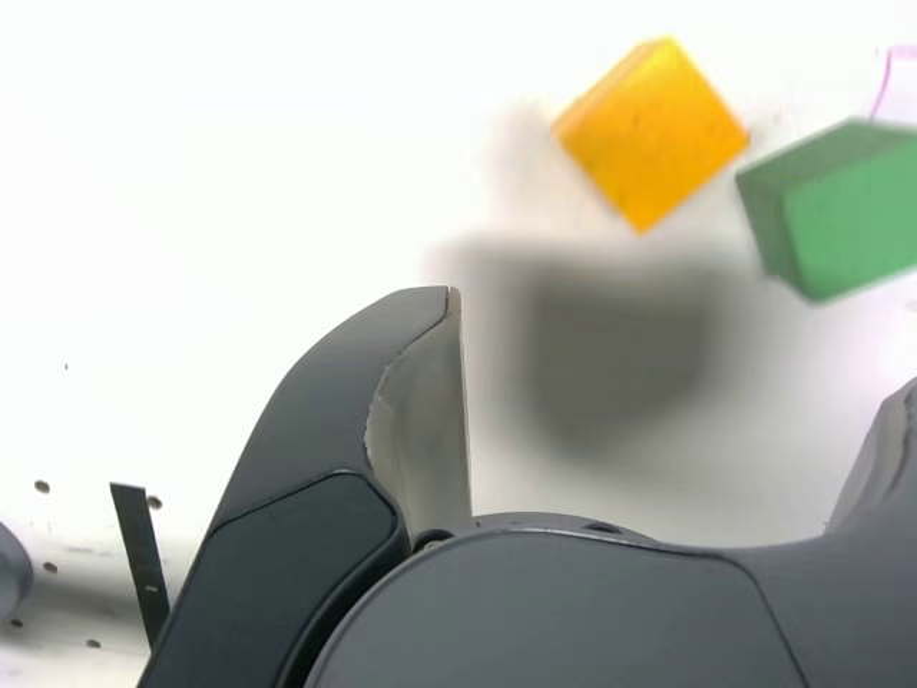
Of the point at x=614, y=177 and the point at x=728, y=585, the point at x=728, y=585 is higher.
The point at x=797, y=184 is 3 centimeters above the table.
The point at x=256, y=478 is 16 centimeters above the table.
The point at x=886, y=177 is 4 centimeters above the table.
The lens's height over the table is 22 centimeters.
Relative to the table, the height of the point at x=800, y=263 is 4 centimeters.
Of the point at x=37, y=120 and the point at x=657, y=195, the point at x=657, y=195 is higher.
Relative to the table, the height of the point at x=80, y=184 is 0 centimeters.
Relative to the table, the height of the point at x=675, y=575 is 18 centimeters.
